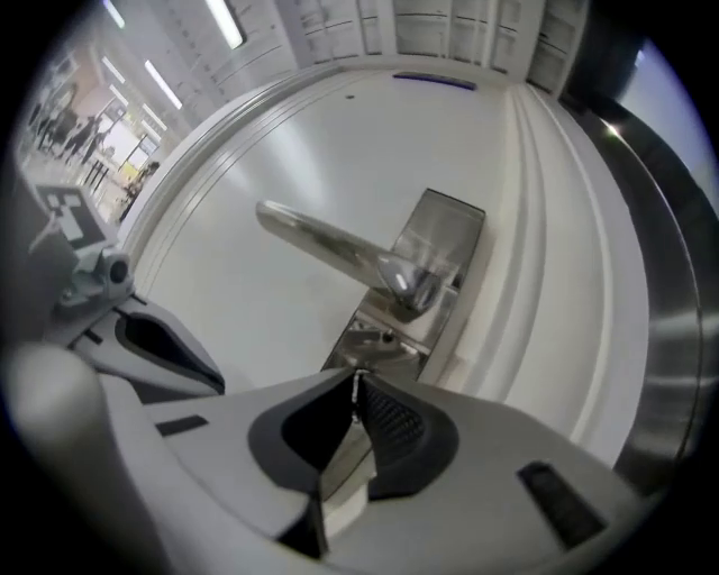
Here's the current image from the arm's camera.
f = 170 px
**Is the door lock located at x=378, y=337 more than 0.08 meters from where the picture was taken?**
yep

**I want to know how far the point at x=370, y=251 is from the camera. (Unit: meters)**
0.084

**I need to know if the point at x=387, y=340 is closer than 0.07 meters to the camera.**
nope

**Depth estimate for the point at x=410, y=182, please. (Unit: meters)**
0.182

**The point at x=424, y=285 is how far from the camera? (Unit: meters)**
0.081

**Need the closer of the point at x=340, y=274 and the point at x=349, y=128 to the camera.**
point at x=340, y=274

